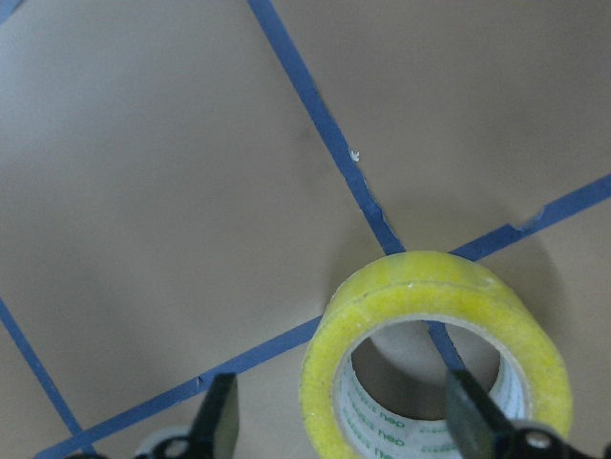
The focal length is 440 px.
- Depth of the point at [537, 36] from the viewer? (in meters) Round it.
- 0.19 m
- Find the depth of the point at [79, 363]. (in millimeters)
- 277 mm
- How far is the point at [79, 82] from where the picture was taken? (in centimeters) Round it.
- 24 cm
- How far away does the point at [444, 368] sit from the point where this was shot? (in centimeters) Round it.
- 23 cm
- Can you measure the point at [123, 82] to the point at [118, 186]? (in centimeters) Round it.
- 6 cm
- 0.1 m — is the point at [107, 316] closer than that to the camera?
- nope
